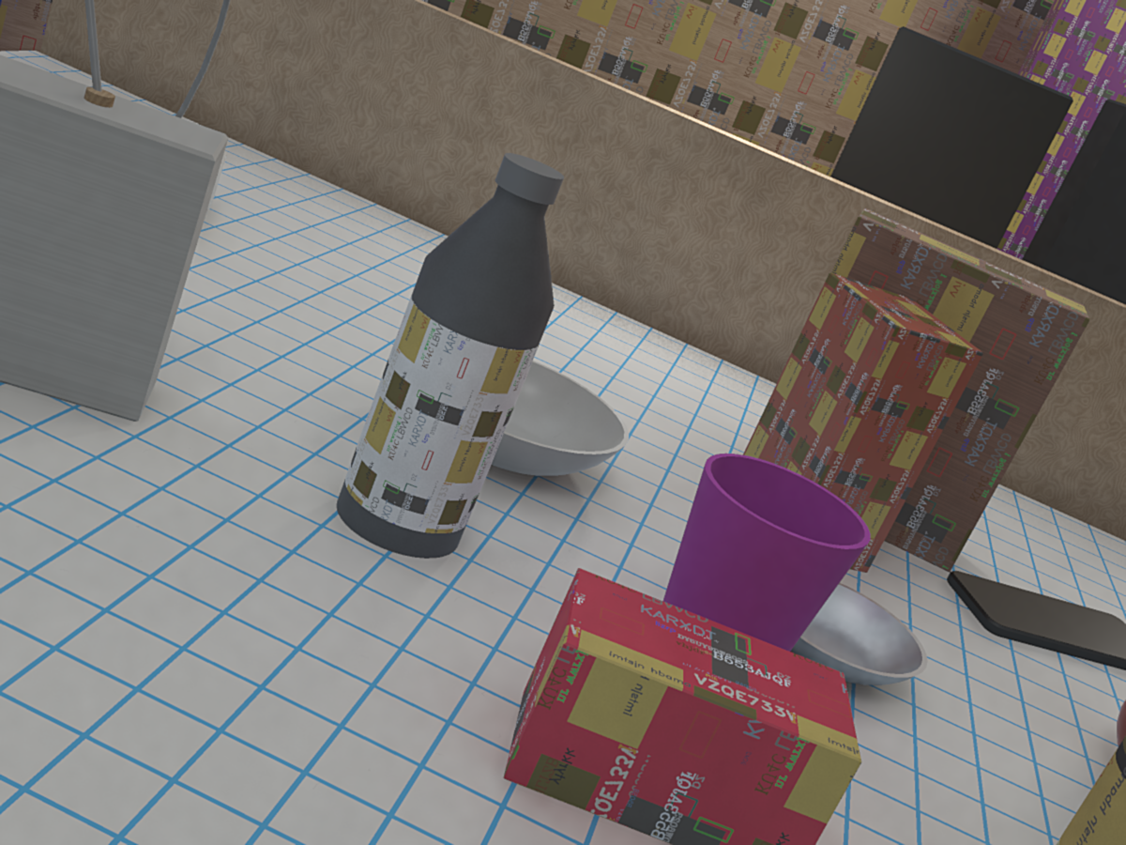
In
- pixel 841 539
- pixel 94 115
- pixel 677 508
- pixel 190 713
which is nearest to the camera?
pixel 190 713

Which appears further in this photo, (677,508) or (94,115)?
(677,508)

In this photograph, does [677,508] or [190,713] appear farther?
[677,508]

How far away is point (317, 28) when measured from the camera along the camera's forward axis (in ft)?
4.116

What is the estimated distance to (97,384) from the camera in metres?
0.680

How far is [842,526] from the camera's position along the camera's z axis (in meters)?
0.675

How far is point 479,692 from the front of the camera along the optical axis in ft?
1.927

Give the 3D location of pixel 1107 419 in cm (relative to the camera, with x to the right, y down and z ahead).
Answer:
(48.1, -0.3, 119.1)

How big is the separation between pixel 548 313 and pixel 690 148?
23.84 inches

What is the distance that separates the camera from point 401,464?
655 mm

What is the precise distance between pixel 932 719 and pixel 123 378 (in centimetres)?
46.2

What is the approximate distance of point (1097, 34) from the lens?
3075 mm

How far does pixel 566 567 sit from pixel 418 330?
166 mm

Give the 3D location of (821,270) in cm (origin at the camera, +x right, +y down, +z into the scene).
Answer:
(23.2, -13.6, 121.2)

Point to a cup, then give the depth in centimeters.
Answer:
[760, 556], 62.1 centimeters

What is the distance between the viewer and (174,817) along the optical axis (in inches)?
17.76

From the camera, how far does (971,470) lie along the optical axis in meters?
0.924

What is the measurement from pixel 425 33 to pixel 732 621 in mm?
773

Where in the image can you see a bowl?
(861, 640)
